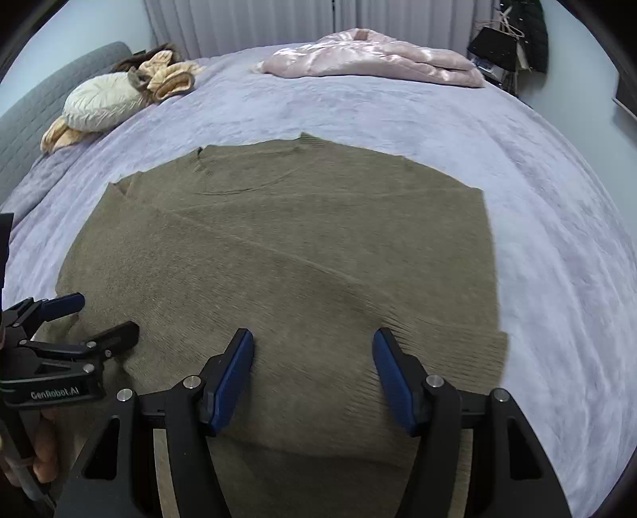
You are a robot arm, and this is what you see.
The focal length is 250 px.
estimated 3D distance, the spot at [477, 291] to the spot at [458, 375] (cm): 5.7
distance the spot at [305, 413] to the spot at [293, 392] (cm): 1.2
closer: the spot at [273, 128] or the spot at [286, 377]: spot at [286, 377]
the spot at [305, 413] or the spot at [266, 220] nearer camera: spot at [305, 413]
